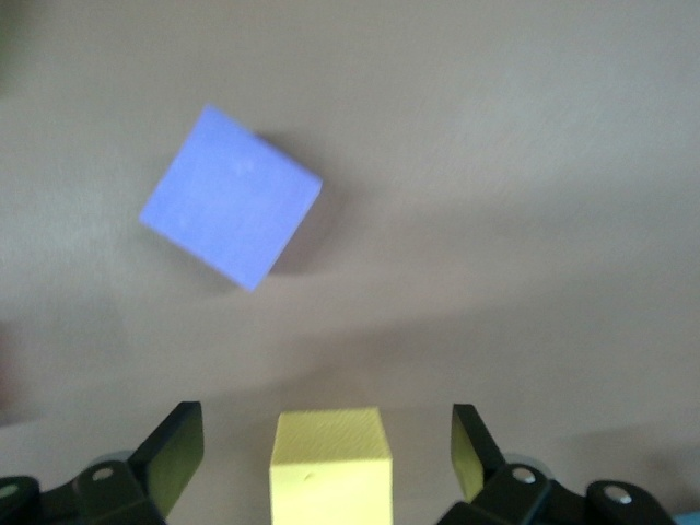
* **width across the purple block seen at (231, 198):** 2.4 in
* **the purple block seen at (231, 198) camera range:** 7.4 in
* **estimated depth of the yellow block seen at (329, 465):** 8.3 in
